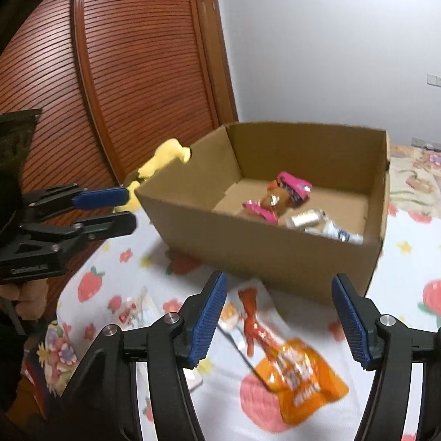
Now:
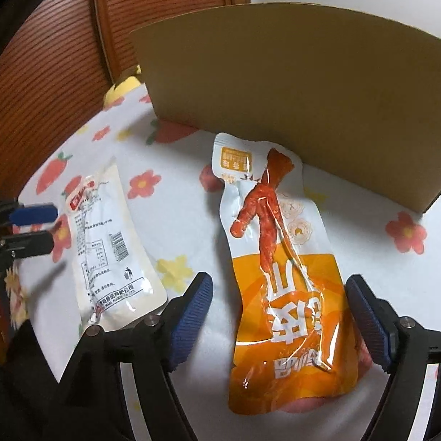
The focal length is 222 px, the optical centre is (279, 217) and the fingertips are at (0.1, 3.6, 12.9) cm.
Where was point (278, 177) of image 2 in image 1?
[253, 306]
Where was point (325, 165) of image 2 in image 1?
[285, 290]
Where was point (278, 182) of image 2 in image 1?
[255, 310]
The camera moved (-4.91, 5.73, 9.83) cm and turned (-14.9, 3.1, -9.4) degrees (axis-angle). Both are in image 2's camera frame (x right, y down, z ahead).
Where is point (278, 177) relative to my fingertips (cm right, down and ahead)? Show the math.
In image 1: (253, 306)
Lens distortion: too large to triangulate
Depth by eye: about 14.6 cm
Right of the camera = (x - centre x) * depth / focal length = (278 - 279) * 14.6 / 222 = -0.1 cm
Down from the camera = (y - centre y) * depth / focal length = (177 - 217) * 14.6 / 222 = -2.6 cm
From the fingertips = (right, down, depth) - fingertips = (-0.1, -2.6, 14.6) - (0.1, 3.6, 12.9) = (-0.2, -6.2, 1.7) cm
Between the fingers? no
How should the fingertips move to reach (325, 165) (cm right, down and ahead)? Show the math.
In image 1: (285, 290)
Lens distortion: too large to triangulate
Depth by eye: about 16.6 cm
Right of the camera: about 3.6 cm
Down from the camera: about -4.0 cm
From the fingertips = (right, down, depth) - fingertips = (3.6, -4.0, 16.6) - (0.1, 3.6, 12.9) = (3.5, -7.6, 3.7) cm
Between the fingers? no
